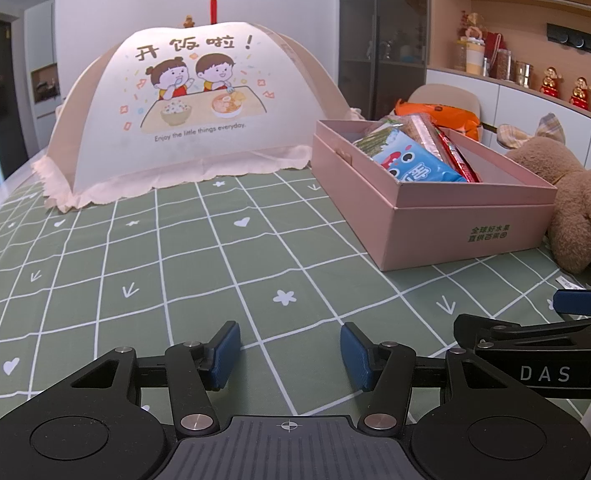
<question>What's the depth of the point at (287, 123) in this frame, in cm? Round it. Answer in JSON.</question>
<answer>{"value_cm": 40}</answer>
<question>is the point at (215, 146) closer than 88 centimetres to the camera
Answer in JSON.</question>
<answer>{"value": true}</answer>
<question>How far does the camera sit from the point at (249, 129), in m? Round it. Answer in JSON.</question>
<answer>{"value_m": 0.38}</answer>
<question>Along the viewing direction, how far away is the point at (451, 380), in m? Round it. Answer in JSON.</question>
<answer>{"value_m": 0.07}</answer>
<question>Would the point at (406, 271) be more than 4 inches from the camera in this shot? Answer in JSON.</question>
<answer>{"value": true}</answer>
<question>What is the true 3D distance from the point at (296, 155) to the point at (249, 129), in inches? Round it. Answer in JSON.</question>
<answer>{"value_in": 3}</answer>
